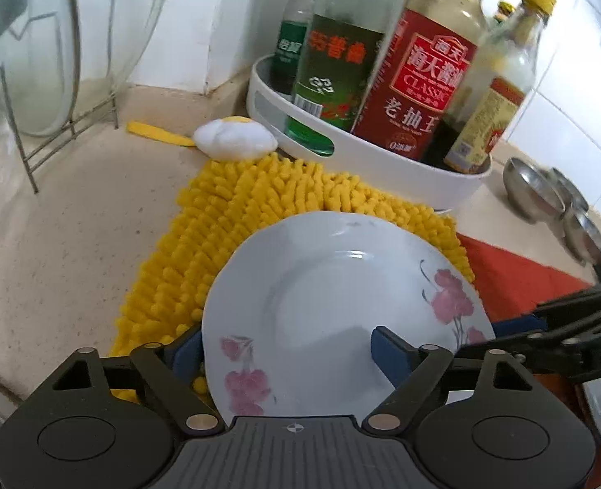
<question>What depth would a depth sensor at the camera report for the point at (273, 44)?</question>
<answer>The depth of the point at (273, 44) is 372 mm.</answer>
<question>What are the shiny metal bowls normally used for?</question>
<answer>Holding or mixing food</answer>
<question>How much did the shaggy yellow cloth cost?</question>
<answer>I can't tell its price from the photo.</answer>
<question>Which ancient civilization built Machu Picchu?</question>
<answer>The Inca</answer>
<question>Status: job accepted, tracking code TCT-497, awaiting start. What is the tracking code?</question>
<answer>The tracking code is TCT-497.</answer>
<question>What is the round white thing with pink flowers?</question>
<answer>A plate</answer>
